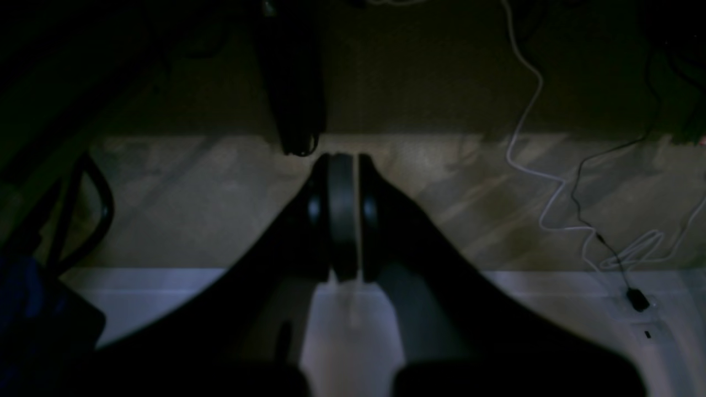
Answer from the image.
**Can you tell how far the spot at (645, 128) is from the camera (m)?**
approximately 0.697 m

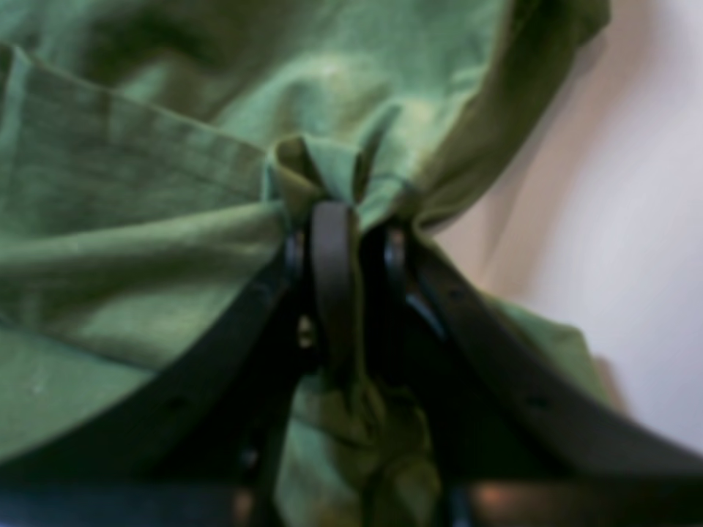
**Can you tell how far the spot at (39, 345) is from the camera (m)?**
approximately 0.124 m

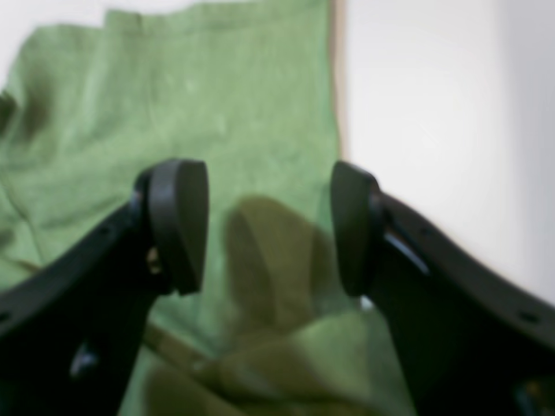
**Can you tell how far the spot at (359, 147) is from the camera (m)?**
approximately 0.132 m

